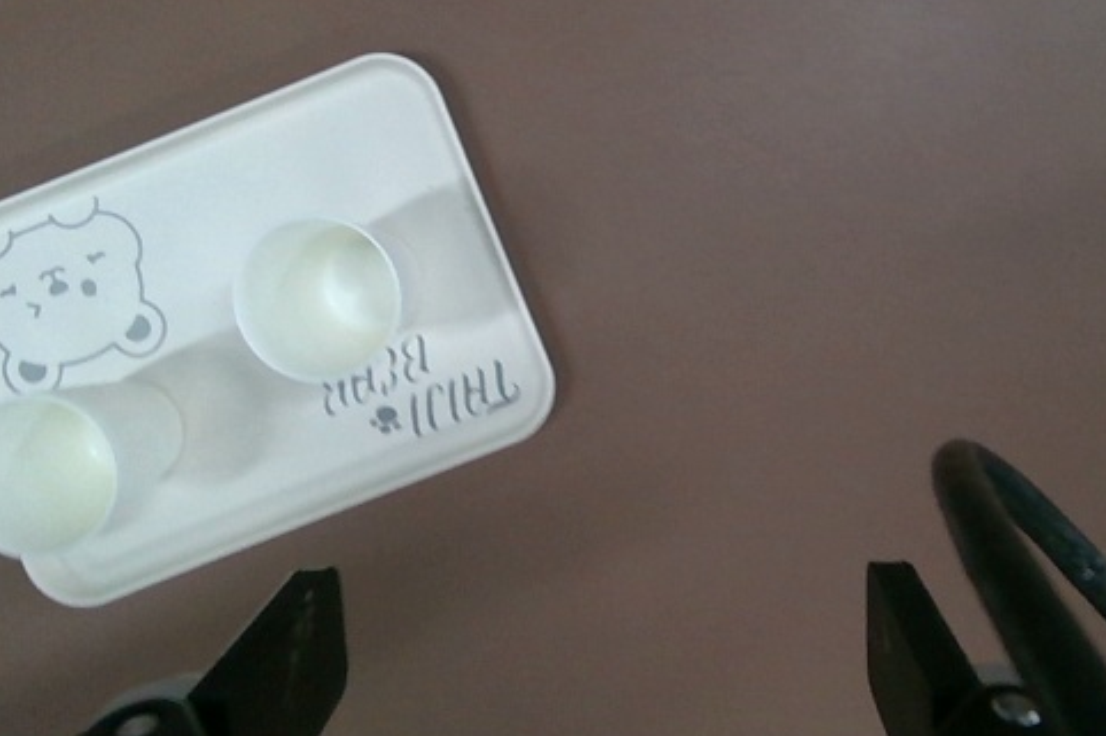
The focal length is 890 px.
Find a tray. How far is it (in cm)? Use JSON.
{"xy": [92, 278], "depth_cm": 47.7}
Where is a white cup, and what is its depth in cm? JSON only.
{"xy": [47, 466], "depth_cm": 40.1}
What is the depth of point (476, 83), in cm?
47.6
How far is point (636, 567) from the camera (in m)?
0.49
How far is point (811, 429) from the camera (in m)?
0.49
